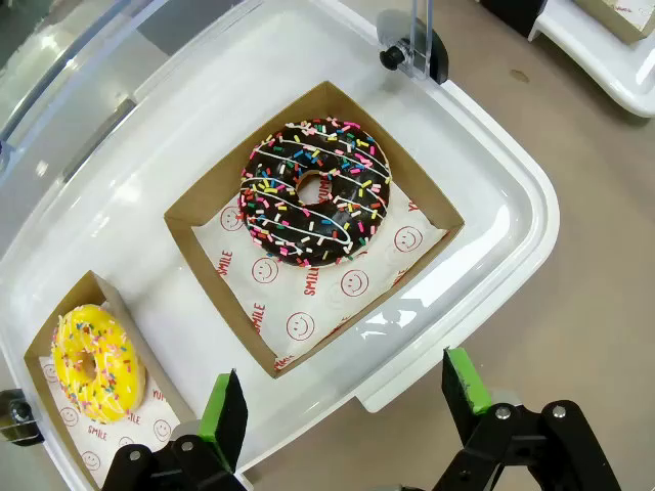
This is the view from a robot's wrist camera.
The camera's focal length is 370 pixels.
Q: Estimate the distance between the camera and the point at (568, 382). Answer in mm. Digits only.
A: 209
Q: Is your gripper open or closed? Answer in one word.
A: Open
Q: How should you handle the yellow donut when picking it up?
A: Gently, without squeezing it
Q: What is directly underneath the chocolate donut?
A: Smiley-face printed paper
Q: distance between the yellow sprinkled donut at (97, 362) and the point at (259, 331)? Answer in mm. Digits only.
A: 125
